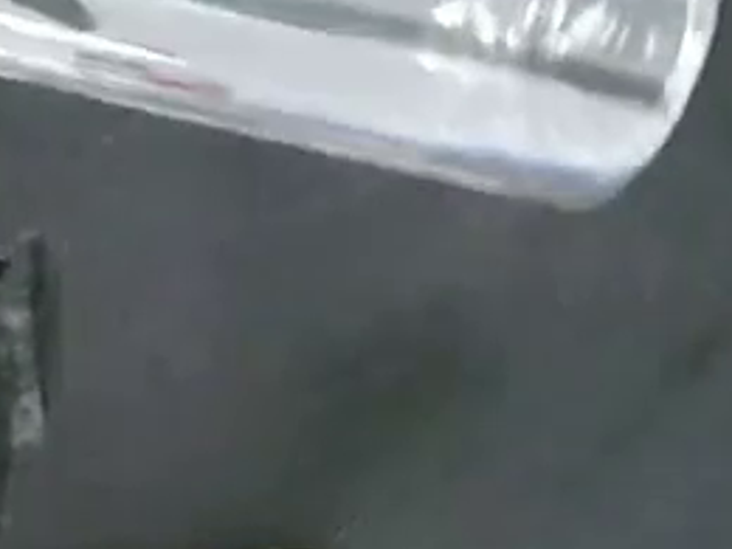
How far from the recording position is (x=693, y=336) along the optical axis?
21.5 cm

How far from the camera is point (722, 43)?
0.599ft

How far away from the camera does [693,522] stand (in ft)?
0.791

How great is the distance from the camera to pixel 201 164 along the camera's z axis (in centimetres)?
17.6

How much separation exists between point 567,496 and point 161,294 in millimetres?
83

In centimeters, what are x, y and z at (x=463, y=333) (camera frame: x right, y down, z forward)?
(1.5, 0.9, 20.5)

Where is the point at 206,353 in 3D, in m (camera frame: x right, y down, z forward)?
(-0.024, 0.012, 0.197)

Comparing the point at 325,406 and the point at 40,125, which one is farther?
the point at 325,406

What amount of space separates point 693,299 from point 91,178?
0.096m

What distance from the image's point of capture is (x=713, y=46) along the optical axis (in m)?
0.183

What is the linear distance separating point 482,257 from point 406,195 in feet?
0.057

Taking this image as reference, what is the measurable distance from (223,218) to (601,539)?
0.098 meters

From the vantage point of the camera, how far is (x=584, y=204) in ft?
0.629

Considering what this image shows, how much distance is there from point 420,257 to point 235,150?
0.114 ft

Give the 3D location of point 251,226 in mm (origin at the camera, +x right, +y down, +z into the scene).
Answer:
(-16, -7, 184)

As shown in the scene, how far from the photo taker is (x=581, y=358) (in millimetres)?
213

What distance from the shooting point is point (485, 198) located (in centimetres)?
19.0

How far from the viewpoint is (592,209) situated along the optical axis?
0.641 feet
